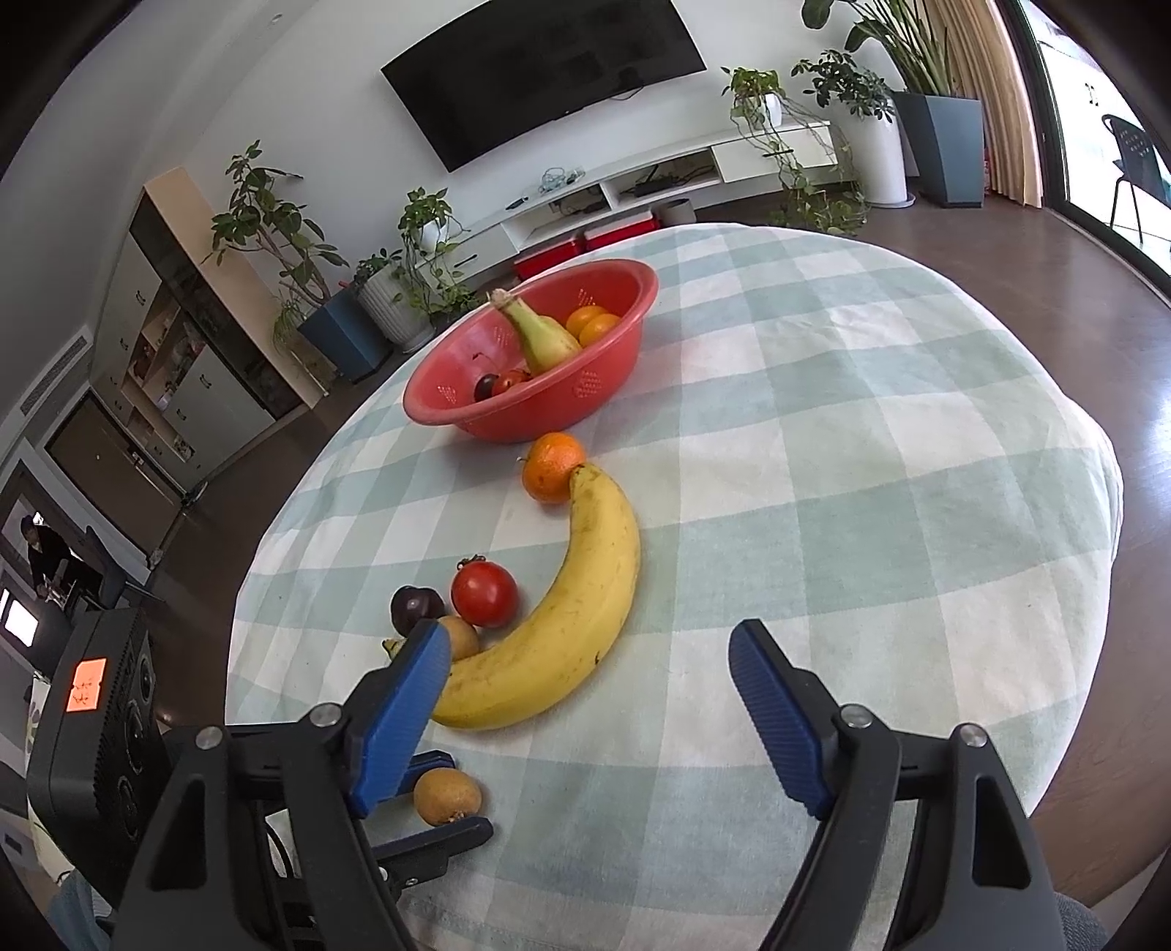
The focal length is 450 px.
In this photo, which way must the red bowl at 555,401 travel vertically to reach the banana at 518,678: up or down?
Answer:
down
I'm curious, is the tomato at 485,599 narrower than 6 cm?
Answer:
yes
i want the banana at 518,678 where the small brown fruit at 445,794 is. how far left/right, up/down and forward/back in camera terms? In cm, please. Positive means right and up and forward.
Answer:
-2.9, -4.6, -1.5
